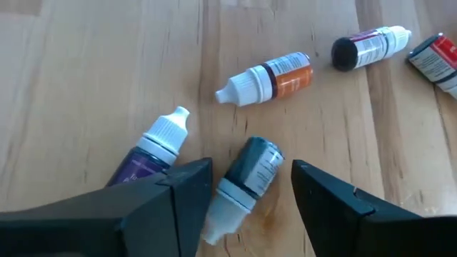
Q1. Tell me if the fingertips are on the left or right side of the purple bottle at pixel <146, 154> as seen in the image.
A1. right

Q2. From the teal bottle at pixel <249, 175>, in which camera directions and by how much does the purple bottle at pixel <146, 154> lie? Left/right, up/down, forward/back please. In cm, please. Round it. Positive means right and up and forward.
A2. [-4, 1, -1]

